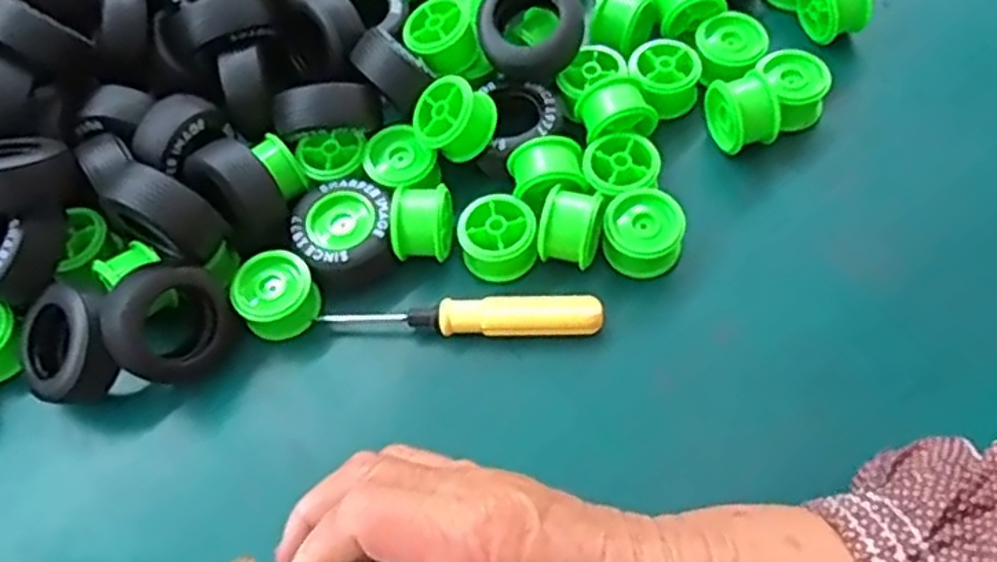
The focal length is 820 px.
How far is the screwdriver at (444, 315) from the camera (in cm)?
35.0
